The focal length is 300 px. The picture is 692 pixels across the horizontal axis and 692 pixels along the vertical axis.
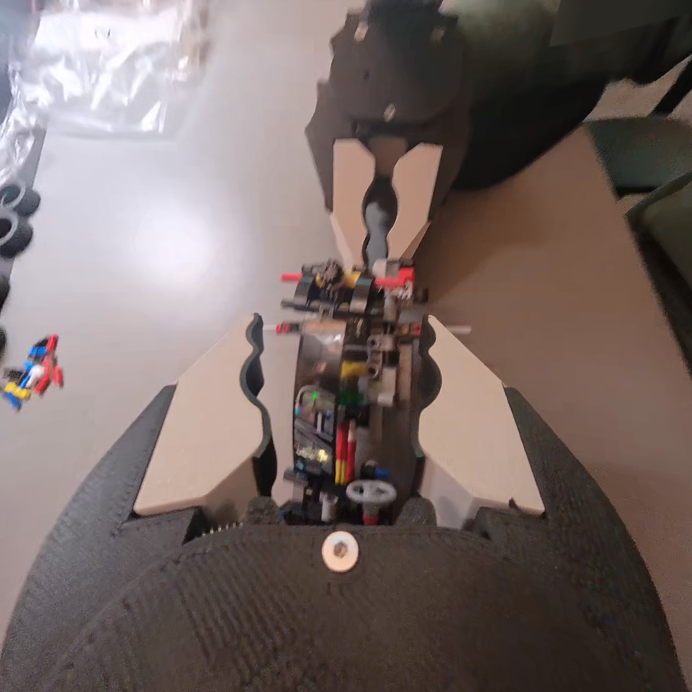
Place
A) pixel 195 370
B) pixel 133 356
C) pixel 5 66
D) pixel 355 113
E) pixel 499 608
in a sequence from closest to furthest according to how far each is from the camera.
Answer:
pixel 499 608
pixel 195 370
pixel 355 113
pixel 133 356
pixel 5 66

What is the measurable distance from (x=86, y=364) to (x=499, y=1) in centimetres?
42.0

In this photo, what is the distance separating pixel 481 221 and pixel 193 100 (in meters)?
0.347

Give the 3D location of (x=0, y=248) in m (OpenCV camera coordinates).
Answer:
(-0.346, -0.098, 0.298)

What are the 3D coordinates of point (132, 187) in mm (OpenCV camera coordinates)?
(-226, -168, 315)

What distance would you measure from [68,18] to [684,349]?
27.53 inches

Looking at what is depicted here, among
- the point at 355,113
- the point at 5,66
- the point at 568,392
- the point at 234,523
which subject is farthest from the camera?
the point at 5,66

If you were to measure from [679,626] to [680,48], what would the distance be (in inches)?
15.59

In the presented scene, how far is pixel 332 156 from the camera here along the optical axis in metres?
0.182

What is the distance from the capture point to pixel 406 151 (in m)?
0.193

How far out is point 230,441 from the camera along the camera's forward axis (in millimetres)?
73

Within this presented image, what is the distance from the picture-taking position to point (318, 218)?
27.8cm

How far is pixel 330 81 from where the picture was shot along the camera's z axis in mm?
169

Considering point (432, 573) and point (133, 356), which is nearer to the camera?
point (432, 573)

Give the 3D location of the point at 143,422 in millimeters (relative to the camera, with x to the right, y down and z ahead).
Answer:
(-52, 19, 77)

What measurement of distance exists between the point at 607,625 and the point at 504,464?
28 mm

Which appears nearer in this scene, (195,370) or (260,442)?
(260,442)

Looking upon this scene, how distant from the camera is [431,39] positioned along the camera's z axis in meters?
0.160

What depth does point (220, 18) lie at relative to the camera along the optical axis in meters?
0.378

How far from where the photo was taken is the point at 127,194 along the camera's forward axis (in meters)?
0.313

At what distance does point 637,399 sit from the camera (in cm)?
20.7

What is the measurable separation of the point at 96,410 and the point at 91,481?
0.796 feet

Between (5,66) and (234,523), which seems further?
(5,66)
